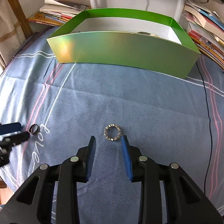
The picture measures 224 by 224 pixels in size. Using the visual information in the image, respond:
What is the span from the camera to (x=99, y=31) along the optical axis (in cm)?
12.3

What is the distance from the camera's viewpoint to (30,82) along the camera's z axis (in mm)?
186

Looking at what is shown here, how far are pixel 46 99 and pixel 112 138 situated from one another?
139mm

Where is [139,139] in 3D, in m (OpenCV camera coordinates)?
(0.037, 0.036, 0.135)

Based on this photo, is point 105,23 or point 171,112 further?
point 105,23

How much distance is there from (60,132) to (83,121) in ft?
0.132

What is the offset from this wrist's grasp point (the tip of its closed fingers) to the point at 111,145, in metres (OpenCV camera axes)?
(0.002, 0.007, 0.005)

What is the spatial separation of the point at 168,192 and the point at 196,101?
0.174 metres

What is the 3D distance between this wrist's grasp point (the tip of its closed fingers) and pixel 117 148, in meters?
0.015

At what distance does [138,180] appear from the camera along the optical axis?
0.216 feet

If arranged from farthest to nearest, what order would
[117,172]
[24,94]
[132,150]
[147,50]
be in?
[24,94] → [147,50] → [117,172] → [132,150]

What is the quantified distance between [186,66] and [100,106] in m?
0.167

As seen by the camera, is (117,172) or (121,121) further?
(121,121)

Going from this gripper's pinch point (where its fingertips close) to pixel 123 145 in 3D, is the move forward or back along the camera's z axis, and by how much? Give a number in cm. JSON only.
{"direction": "back", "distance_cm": 2.4}

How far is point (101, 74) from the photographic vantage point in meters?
0.180

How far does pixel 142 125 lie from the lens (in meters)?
0.142

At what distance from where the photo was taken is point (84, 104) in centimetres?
15.8

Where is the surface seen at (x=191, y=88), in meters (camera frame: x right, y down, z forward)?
(0.158, -0.046, 0.162)

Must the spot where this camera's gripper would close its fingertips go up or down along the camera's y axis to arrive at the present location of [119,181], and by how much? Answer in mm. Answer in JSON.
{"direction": "down", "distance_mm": 53}

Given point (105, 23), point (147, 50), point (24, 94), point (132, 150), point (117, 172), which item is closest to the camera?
point (132, 150)

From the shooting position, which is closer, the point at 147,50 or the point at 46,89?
the point at 147,50

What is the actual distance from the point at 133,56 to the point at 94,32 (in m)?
0.075

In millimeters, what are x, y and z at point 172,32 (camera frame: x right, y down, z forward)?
(177, -230, 206)

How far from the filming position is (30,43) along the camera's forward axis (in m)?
0.293

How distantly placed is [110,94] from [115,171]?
0.111 meters

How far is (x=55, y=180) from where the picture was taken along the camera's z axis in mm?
62

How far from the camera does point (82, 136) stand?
0.459ft
